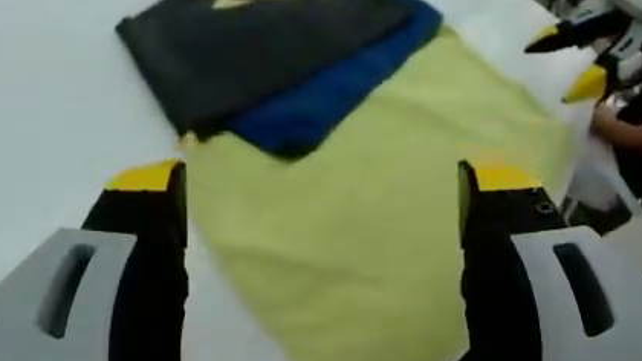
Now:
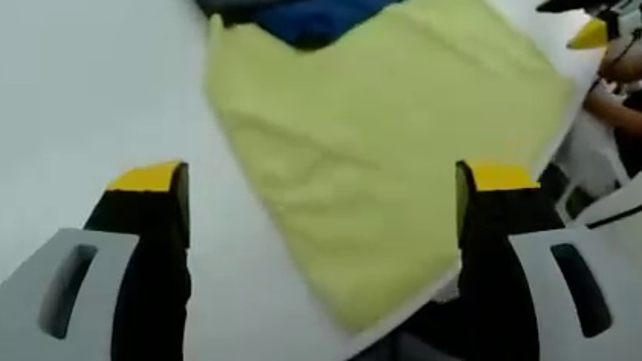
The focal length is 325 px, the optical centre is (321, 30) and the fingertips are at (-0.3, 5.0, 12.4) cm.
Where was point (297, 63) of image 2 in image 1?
[282, 176]
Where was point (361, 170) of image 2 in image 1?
[360, 286]
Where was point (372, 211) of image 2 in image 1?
[373, 322]
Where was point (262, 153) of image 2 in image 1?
[256, 283]
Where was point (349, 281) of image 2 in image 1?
out of view
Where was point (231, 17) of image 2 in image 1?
[205, 129]
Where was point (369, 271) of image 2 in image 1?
out of view
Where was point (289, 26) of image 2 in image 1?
[270, 133]
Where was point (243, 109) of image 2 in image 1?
[231, 241]
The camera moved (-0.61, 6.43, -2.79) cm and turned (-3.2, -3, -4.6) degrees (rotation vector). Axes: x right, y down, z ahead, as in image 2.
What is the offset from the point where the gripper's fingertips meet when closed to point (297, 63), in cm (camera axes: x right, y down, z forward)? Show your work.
Match in image 1: (282, 176)
Lens distortion: too large to triangulate
Depth by eye: about 24.6 cm
Right of the camera = (x - centre x) * depth / focal length = (297 - 321) * 24.6 / 325 = -1.8 cm
Down from the camera = (y - centre y) * depth / focal length = (63 - 30) * 24.6 / 325 = 2.5 cm
Offset = (right, down, depth) - fingertips = (-1.8, 2.5, 24.6) - (-0.3, 5.0, 12.4) = (-1.5, -2.5, 12.2) cm
Is that point where the fingertips would close? no
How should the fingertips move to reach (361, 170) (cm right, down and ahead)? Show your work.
Match in image 1: (360, 286)
Lens distortion: too large to triangulate
Depth by eye: about 19.4 cm
Right of the camera: about 2.6 cm
Down from the camera: about 9.0 cm
Offset = (right, down, depth) - fingertips = (2.6, 9.0, 19.4) - (-0.3, 5.0, 12.4) = (2.9, 4.0, 7.0) cm
Is that point where the fingertips would close? no
